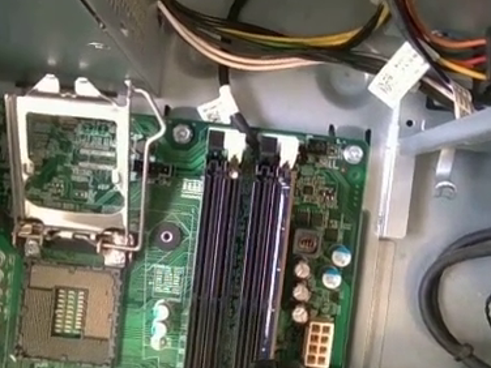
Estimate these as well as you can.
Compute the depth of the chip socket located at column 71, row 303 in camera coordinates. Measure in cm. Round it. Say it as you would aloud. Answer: twenty-two centimetres
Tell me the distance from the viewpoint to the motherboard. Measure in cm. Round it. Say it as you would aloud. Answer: twenty-one centimetres
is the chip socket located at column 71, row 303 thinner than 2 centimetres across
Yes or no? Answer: no
